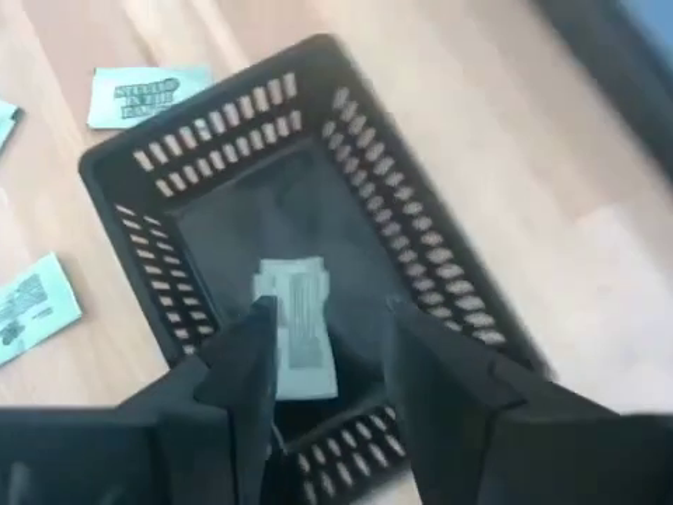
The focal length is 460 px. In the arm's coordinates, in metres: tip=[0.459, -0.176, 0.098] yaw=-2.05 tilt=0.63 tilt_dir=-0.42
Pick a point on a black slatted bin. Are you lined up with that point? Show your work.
Black slatted bin: at (269, 173)
Going straight down, the gripper lands at: (316, 352)
Gap right in the image: about -0.021 m
Gap up in the image: about 0.085 m
Image right, in the arm's axes = (cos(yaw), sin(yaw)) = (cos(-2.05), sin(-2.05)) = (-0.461, -0.887)
Image up, in the arm's axes = (-sin(yaw), cos(yaw)) = (0.887, -0.461)
Move = gap right * image right + gap up * image up = -0.021 * (-0.461, -0.887) + 0.085 * (0.887, -0.461) = (0.085, -0.021) m
New position = tip + move = (0.459, -0.176) + (0.085, -0.021) = (0.544, -0.197) m
Distance to move = sqrt(0.085^2 + (-0.021)^2) = 0.088 m
Lined up (within 0.02 m)? 0.088 >= 0.02, so no
